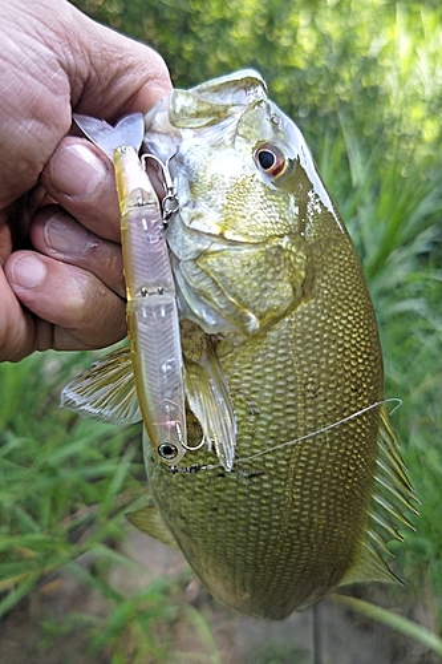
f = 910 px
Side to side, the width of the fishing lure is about 15 mm.
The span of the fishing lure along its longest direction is 107 mm.
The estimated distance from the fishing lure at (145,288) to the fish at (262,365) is 52 mm.
